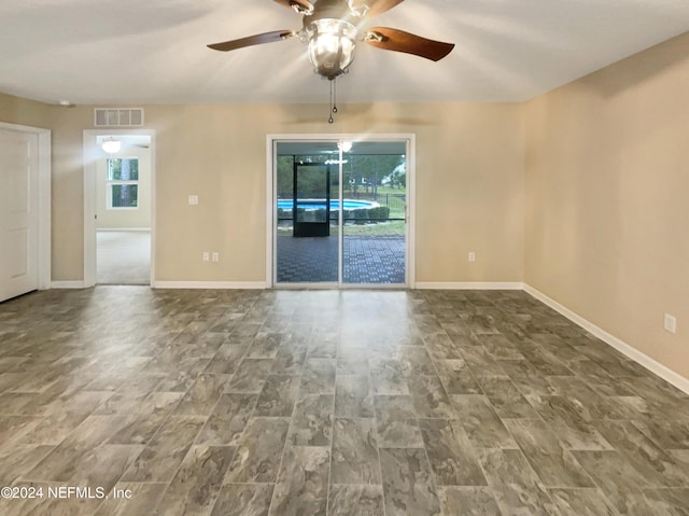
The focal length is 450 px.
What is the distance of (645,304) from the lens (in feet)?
11.3

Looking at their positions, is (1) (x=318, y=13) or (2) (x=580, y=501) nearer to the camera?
(2) (x=580, y=501)

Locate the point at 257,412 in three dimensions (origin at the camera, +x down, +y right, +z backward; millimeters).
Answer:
(900, -507, -2645)

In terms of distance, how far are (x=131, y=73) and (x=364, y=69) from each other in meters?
2.24

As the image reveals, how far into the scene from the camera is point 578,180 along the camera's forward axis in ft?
14.7

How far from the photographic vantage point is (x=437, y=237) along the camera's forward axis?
600 cm

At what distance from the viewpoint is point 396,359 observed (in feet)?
11.5

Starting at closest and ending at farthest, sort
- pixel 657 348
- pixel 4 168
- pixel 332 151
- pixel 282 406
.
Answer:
pixel 282 406 → pixel 657 348 → pixel 4 168 → pixel 332 151

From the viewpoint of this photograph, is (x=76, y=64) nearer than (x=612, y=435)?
No

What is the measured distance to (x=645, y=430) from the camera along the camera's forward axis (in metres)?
2.45

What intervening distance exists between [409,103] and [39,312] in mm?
4922

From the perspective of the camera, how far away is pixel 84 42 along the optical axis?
3477mm

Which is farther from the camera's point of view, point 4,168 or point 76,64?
point 4,168

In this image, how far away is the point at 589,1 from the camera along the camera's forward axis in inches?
106

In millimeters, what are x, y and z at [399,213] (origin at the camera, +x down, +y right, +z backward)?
(-615, 772, -6301)

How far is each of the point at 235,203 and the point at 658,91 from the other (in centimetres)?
463

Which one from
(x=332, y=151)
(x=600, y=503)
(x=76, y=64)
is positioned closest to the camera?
(x=600, y=503)

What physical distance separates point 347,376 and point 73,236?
15.5 feet

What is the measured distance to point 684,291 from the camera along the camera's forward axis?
3.05 m

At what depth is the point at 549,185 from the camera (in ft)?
16.9

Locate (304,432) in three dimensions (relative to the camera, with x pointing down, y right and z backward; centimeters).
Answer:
(93, -22, -242)

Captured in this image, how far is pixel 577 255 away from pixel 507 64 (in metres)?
1.98

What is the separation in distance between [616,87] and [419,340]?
2.71 meters
